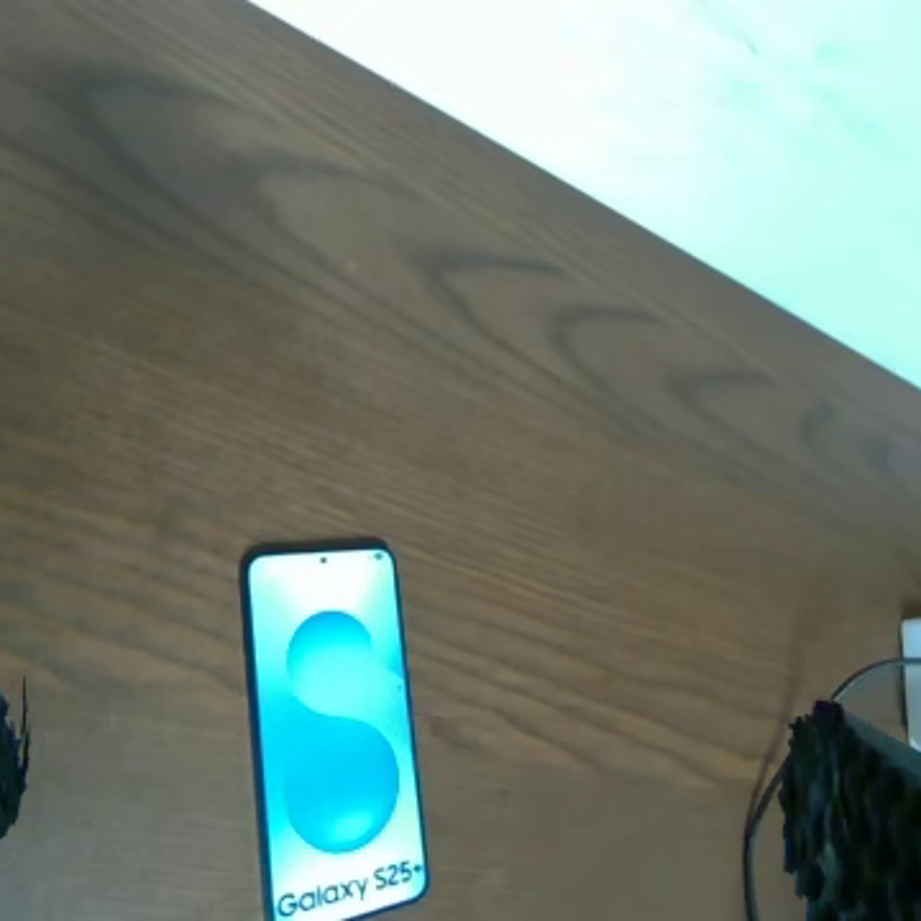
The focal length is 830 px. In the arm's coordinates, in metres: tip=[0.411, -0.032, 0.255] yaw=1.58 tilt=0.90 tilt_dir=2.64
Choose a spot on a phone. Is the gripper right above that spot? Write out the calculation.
Phone: at (331, 707)
Spot straight below the gripper: (26, 725)
Error right in the image ~ 0.122 m
Error up in the image ~ 0.009 m
Image right, in the arm's axes = (cos(yaw), sin(yaw)) = (cos(1.58), sin(1.58)) = (-0.009, 1.000)
Image up, in the arm's axes = (-sin(yaw), cos(yaw)) = (-1.000, -0.009)
Move = error right * image right + error up * image up = 0.122 * (-0.009, 1.000) + 0.009 * (-1.000, -0.009) = (-0.010, 0.122) m
New position = tip + move = (0.411, -0.032) + (-0.010, 0.122) = (0.401, 0.090) m
Length of the move = sqrt((-0.010)**2 + 0.122**2) = 0.122 m
Lined up (within 0.02 m)? 0.122 >= 0.02, so no
